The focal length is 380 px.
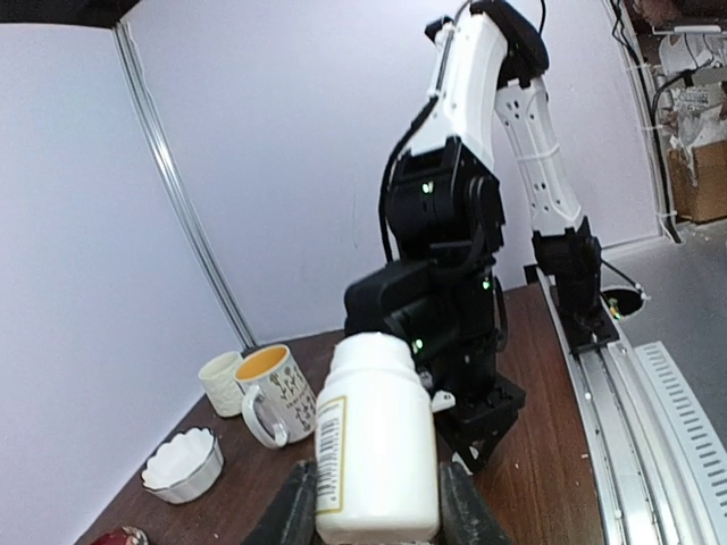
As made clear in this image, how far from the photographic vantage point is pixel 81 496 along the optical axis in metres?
0.45

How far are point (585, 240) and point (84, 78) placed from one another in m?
1.06

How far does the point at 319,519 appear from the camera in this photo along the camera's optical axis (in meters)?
0.07

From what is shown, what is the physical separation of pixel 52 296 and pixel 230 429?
1.328 feet

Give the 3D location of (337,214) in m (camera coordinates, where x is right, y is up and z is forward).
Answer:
(-0.076, 0.147, 0.788)

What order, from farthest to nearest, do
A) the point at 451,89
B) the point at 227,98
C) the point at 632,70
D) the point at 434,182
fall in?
the point at 227,98 > the point at 632,70 > the point at 451,89 > the point at 434,182

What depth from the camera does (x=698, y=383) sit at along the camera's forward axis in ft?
0.98

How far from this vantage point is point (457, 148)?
25.7 cm

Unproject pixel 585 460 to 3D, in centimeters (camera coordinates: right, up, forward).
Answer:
(20.1, -16.7, 29.9)

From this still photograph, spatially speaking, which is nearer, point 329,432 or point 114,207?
point 329,432

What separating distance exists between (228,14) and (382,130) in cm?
45.2

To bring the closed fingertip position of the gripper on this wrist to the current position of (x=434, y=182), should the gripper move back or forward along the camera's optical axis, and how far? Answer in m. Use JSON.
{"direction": "forward", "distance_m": 0.167}

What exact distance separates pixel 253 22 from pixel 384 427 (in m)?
0.86

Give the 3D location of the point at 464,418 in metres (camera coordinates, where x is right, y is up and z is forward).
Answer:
(0.070, -0.105, 0.281)

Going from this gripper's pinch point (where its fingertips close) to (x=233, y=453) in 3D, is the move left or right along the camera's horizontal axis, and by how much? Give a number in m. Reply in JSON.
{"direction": "left", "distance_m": 0.217}

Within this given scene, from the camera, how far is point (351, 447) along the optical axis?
8.3cm

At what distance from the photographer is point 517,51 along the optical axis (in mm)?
341

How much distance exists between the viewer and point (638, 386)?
34.1 cm

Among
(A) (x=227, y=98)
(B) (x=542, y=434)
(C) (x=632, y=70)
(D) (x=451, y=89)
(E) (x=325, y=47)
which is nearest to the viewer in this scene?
(D) (x=451, y=89)

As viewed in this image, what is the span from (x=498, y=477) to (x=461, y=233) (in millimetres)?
244

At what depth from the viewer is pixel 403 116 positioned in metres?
0.67

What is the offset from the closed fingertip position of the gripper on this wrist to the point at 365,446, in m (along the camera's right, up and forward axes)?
(-0.003, 0.016, -0.010)

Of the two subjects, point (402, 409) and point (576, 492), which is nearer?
point (402, 409)

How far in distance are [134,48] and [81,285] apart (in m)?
0.65

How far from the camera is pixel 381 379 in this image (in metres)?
0.10

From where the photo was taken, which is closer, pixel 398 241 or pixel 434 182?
pixel 434 182

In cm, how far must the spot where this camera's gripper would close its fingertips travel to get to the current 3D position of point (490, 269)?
21.4
